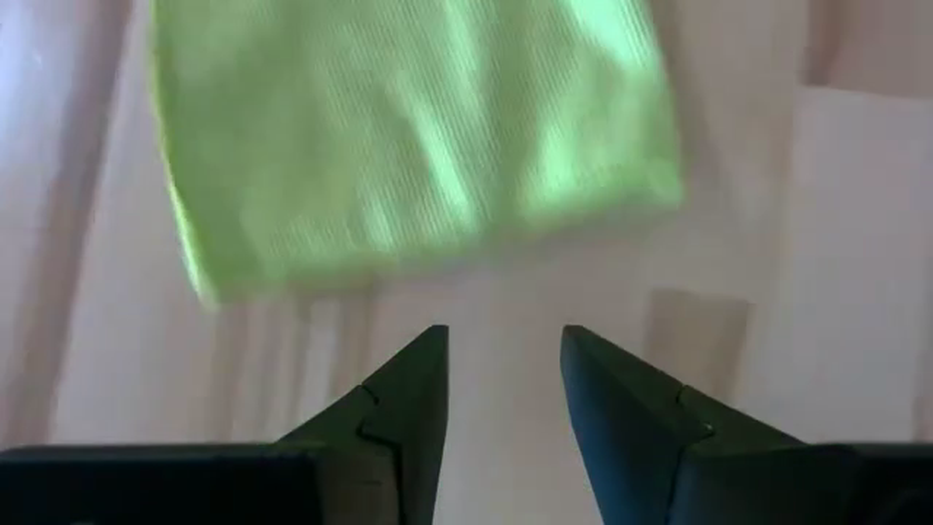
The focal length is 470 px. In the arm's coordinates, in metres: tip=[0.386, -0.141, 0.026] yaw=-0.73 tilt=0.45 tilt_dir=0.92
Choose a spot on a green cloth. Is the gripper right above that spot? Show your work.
Green cloth: pixel (400, 131)
Going straight down, the gripper lands at: (508, 340)
Gap right in the picture ≈ -0.033 m
Gap up in the picture ≈ 0.064 m
Picture right, in the arm's axes = (cos(yaw), sin(yaw)) = (cos(-0.73), sin(-0.73)) = (0.745, -0.667)
Picture up, in the arm's axes = (-sin(yaw), cos(yaw)) = (0.667, 0.745)
Move = gap right × picture right + gap up × picture up = -0.033 × (0.745, -0.667) + 0.064 × (0.667, 0.745) = (0.018, 0.070) m
Goal = tip + move = (0.386, -0.141) + (0.018, 0.070) = (0.404, -0.071) m
Length of the move = √(0.018² + 0.070²) = 0.072 m
Lined up (within 0.02 m)? 0.072 ≥ 0.02, so no
